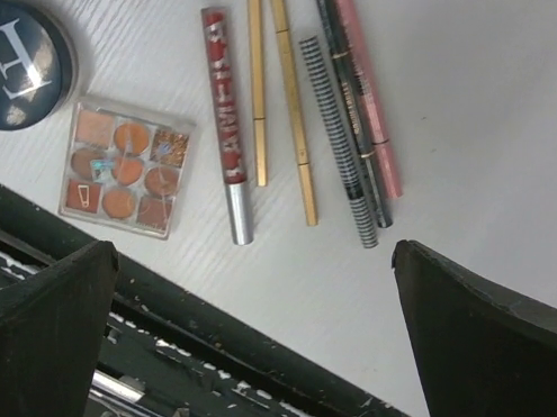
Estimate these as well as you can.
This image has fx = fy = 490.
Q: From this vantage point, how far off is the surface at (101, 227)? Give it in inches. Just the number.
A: 11.4
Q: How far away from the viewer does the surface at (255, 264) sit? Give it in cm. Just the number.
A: 30.7
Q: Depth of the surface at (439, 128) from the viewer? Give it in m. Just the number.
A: 0.280
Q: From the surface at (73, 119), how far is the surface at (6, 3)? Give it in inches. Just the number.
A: 2.5
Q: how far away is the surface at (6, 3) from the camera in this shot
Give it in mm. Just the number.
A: 216
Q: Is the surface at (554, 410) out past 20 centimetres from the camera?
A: Nope
